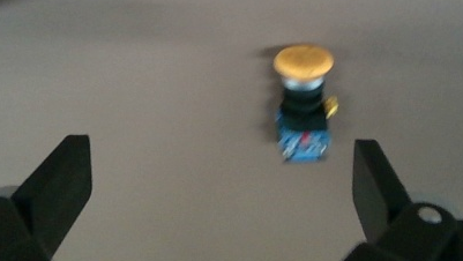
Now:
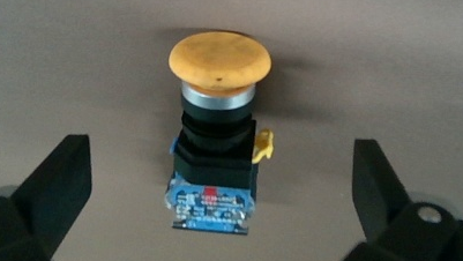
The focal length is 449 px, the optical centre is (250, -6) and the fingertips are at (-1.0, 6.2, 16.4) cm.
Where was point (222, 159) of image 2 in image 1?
[309, 116]
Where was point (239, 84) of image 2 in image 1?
[314, 76]
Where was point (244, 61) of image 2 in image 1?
[316, 62]
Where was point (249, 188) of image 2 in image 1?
[327, 131]
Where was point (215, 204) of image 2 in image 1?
[308, 144]
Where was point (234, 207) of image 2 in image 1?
[319, 144]
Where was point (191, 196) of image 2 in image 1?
[293, 141]
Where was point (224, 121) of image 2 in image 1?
[307, 97]
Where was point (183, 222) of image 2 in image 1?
[289, 158]
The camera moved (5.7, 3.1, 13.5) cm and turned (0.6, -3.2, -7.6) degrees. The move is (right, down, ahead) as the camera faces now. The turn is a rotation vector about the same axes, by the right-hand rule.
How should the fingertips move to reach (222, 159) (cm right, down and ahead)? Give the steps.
In image 1: (309, 116)
Lens distortion: small
Corrected for the turn = (309, 116) rotated by (-0.6, 3.2, 7.6) degrees = (318, 131)
Shift in x = 318 - 222 = 96 px
Pixels from centre = 318 - 250 = 68 px
Depth = (focal length * move right - pixels from centre * move ahead) / shift = (449 * 5.7 - 68 * 13.5) / 96 = (2559.3 - 918) / 96 = 1641.3 / 96 = 17.1 cm
Right of the camera = (x - centre x) * depth / focal length = (222 - 250) * 17.1 / 449 = -1.1 cm
Down from the camera = (y - centre y) * depth / focal length = (159 - (-6)) * 17.1 / 449 = 6.3 cm
Offset = (right, down, depth) - fingertips = (-1.1, 6.3, 17.1) - (-1.0, 6.2, 16.4) = (-0.1, 0.1, 0.7) cm
If I closed now, would that point be between the fingertips? maybe
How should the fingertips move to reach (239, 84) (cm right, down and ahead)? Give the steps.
In image 1: (314, 76)
Lens distortion: small
Corrected for the turn = (314, 76) rotated by (-0.6, 3.2, 7.6) degrees = (328, 91)
Shift in x = 328 - 239 = 89 px
Pixels from centre = 328 - 250 = 78 px
Depth = (focal length * move right - pixels from centre * move ahead) / shift = (449 * 5.7 - 78 * 13.5) / 89 = (2559.3 - 1053) / 89 = 1506.3 / 89 = 16.9 cm
Right of the camera = (x - centre x) * depth / focal length = (239 - 250) * 16.9 / 449 = -0.4 cm
Down from the camera = (y - centre y) * depth / focal length = (84 - (-6)) * 16.9 / 449 = 3.4 cm
Offset = (right, down, depth) - fingertips = (-0.4, 3.4, 16.9) - (-1.0, 6.2, 16.4) = (0.6, -2.8, 0.5) cm
If I closed now, would that point be between the fingertips? no
